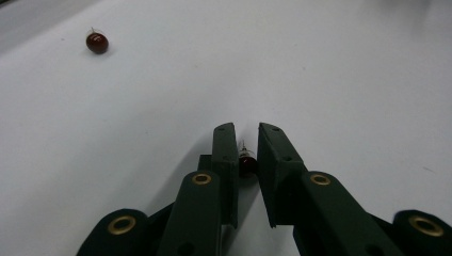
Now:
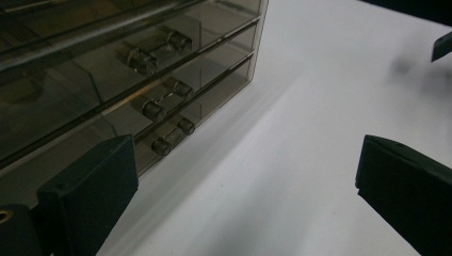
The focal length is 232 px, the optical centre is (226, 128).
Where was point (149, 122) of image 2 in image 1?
out of view
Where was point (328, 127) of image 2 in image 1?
out of view
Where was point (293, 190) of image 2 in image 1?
[156, 48]
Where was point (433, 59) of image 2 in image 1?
out of view
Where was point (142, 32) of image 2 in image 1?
out of view
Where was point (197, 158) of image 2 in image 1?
[42, 15]
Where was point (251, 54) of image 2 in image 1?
out of view
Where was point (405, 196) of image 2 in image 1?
on the gripper
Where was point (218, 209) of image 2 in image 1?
[52, 63]
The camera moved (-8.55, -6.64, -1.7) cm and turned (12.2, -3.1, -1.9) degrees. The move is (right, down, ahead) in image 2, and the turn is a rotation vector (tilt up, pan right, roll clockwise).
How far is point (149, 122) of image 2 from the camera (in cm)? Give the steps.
Same point in image 1: out of view, so can't triangulate
Estimated depth ≈ 14.7 cm
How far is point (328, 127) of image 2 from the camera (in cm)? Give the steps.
Same point in image 1: out of view, so can't triangulate
Estimated depth ≈ 21.9 cm
